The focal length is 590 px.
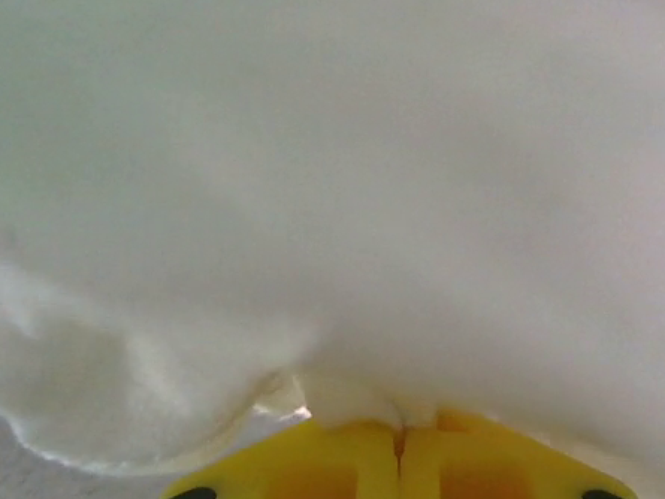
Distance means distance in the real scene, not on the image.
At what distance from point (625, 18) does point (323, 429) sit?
0.292ft

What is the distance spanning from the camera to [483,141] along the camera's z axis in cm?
10.4

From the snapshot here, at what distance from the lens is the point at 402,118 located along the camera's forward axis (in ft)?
0.334

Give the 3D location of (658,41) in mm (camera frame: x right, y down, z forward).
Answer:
(61, -39, 102)

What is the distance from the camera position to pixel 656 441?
0.125 m

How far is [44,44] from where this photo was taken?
0.092 meters

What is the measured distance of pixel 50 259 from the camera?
0.096 m

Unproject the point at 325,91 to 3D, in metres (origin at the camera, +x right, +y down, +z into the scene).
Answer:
(-0.001, -0.027, 0.100)

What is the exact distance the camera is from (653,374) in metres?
0.121

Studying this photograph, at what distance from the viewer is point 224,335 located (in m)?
0.100

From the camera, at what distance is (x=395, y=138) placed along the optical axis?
0.335 ft

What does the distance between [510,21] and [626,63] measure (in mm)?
25

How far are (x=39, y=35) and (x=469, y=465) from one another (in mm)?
88

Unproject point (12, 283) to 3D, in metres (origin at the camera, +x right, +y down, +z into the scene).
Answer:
(-0.049, 0.005, 0.096)

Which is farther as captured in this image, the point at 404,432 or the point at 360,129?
the point at 360,129

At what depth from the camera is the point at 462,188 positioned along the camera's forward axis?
10.5cm

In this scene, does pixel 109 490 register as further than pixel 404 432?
Yes

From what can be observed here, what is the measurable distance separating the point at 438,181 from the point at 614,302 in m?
0.046

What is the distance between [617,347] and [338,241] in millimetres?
64

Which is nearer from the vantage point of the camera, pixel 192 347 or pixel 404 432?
pixel 404 432

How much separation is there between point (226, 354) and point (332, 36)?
0.056 m
